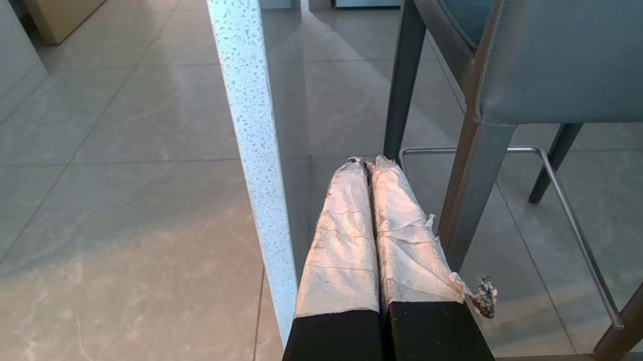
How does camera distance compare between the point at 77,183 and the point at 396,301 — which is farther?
the point at 77,183

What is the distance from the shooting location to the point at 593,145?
3.964ft

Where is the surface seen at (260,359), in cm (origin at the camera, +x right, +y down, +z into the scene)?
(-11.7, 34.4, 75.8)

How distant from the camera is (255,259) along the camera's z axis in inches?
36.96

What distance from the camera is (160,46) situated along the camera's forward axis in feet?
5.922

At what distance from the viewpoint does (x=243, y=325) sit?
812mm

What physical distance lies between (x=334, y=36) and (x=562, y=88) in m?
1.592

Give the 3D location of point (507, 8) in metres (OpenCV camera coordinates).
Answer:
(0.145, -0.134, 0.314)

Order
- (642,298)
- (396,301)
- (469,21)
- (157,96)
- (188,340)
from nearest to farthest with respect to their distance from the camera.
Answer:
(396,301)
(469,21)
(642,298)
(188,340)
(157,96)

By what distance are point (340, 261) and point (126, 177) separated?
1209 mm

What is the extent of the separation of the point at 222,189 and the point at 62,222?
0.407m

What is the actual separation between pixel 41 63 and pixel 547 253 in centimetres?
185.3

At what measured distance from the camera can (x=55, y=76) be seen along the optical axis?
1630 mm

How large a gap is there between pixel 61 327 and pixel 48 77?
1.207 metres

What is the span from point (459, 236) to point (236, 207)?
2.263 feet

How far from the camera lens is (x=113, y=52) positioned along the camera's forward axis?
5.833ft

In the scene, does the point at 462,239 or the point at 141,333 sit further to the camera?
the point at 141,333

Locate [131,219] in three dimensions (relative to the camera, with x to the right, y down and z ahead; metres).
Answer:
(-0.488, 0.101, 1.038)

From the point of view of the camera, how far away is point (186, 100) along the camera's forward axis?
4.810 ft

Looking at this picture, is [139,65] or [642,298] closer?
[642,298]

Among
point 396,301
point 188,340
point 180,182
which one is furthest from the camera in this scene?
point 180,182

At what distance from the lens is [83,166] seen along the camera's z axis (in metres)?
1.206

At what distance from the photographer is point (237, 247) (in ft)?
3.158
